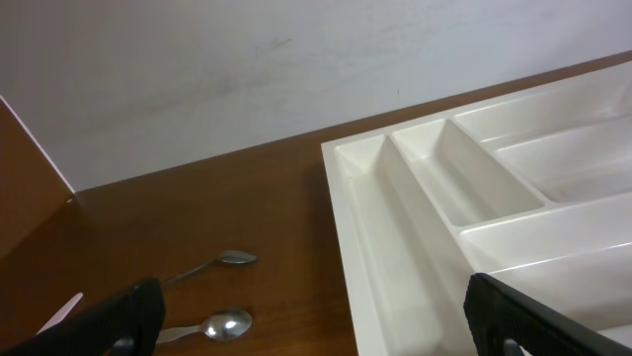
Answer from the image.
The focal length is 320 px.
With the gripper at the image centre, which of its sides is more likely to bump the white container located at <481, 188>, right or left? right
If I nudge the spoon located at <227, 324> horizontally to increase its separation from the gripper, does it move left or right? left
